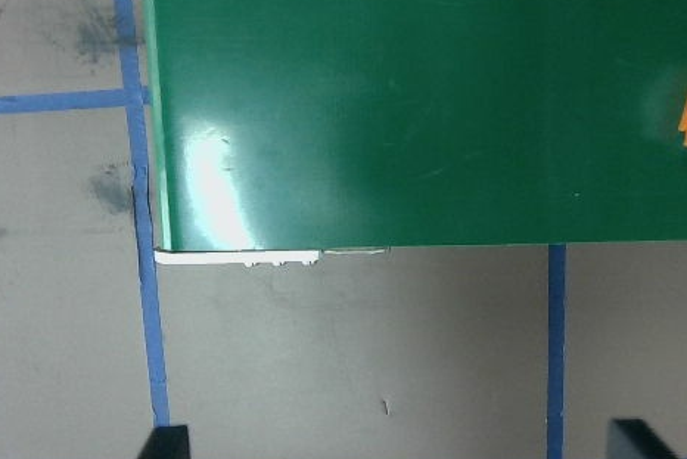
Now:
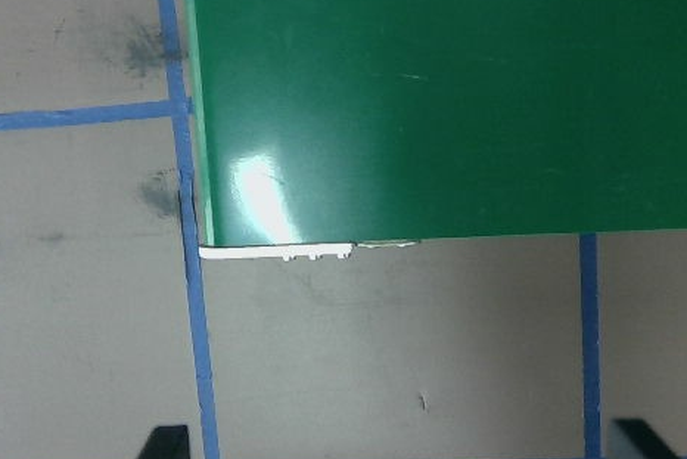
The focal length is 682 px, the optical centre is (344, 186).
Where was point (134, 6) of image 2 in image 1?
out of view
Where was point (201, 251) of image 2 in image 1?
[157, 254]
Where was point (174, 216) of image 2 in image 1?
[127, 212]
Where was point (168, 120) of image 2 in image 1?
[122, 110]
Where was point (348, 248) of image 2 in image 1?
[314, 255]
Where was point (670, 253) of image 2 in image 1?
[638, 259]
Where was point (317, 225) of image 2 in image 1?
[282, 230]
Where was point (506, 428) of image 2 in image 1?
[469, 433]
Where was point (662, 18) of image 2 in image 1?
[645, 24]
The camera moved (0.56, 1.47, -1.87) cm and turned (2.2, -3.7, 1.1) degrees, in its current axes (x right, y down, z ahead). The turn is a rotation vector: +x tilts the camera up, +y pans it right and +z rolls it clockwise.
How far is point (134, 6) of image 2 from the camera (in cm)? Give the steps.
Same point in image 1: out of view, so can't triangulate
Estimated depth ≈ 41.1 cm
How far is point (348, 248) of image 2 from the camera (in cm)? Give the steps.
Same point in image 1: (314, 255)
Lens distortion: small
Corrected for the turn = (314, 255) rotated by (-2.2, 3.7, -1.1) degrees = (360, 282)
Parallax in y = 282 − 248 = 34 px
Pixels from centre = 282 − 186 = 96 px
Depth = (focal length × move down − pixels from centre × move ahead) / parallax = (682 × 1.47 − 96 × (-1.87)) / 34 = (1002.54 − (-179.52)) / 34 = 1182.06 / 34 = 34.8 cm
